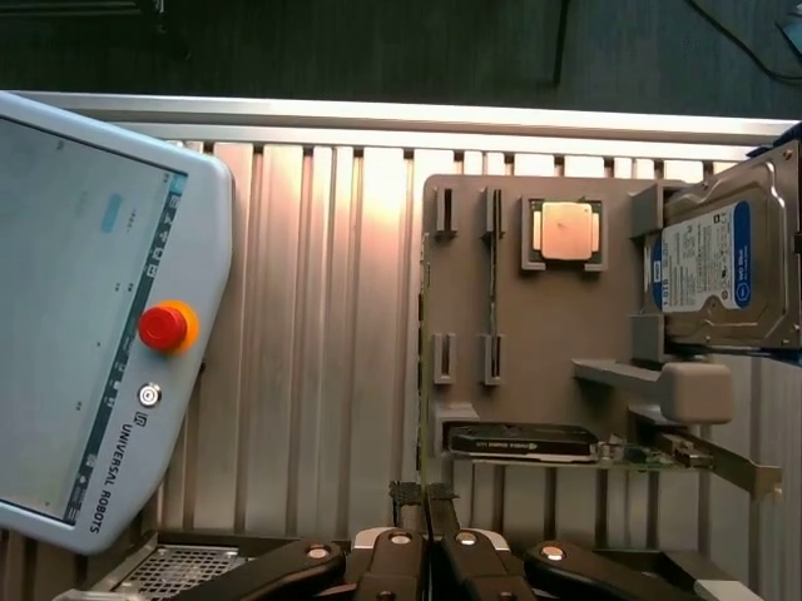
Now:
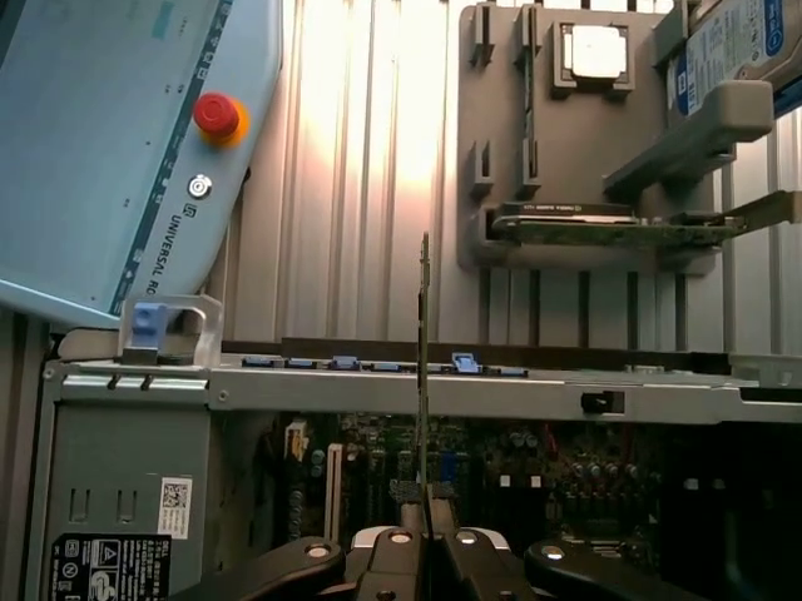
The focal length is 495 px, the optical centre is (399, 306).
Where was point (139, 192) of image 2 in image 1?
[91, 395]
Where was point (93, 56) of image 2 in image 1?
[43, 253]
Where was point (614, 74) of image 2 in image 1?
[586, 255]
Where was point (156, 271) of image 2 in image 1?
[108, 480]
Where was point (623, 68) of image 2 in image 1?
[595, 247]
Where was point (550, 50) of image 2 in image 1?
[518, 229]
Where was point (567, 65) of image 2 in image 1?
[535, 246]
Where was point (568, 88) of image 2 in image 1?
[536, 270]
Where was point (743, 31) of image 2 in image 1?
[714, 260]
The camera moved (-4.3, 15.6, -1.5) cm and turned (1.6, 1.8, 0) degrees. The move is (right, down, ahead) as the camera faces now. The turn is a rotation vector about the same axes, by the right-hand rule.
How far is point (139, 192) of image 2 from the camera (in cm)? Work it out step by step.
In image 1: (91, 395)
Lens distortion: small
With the camera's turn undone = (91, 395) rotated by (-1.6, -1.8, 0) degrees = (67, 411)
Parallax in y = 411 - 192 = 219 px
Pixels from centre = 411 - 306 = 105 px
Depth = (focal length * move down - pixels from centre * move ahead) / parallax = (495 * 15.6 - 105 * (-1.5)) / 219 = (7722 - (-157.5)) / 219 = 7879.5 / 219 = 36.0 cm
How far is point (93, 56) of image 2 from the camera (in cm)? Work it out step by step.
In image 1: (43, 253)
Lens distortion: small
With the camera's turn undone = (43, 253) rotated by (-1.6, -1.8, 0) degrees = (20, 266)
Parallax in y = 266 - 56 = 210 px
Pixels from centre = 266 - 306 = -40 px
Depth = (focal length * move down - pixels from centre * move ahead) / parallax = (495 * 15.6 - (-40) * (-1.5)) / 210 = (7722 - 60) / 210 = 7662 / 210 = 36.5 cm
